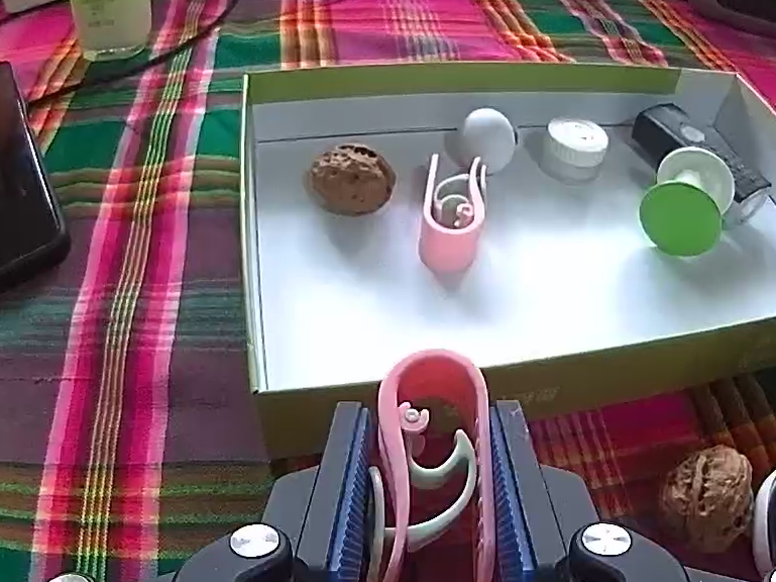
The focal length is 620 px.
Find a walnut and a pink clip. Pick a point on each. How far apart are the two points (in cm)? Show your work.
Walnut: at (350, 180), depth ~ 21.3 cm
Pink clip: at (456, 202), depth ~ 22.3 cm
Offset in the image plane ~ 3.8 cm
Depth offset = 22.3 - 21.3 = 1.0 cm
Straight-line distance = sqrt(offset in the image plane**2 + depth offset**2) = sqrt(3.8**2 + 1.0**2) = 3.9 cm
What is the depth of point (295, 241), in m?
0.22
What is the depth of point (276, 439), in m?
0.15
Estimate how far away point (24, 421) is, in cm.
16.0
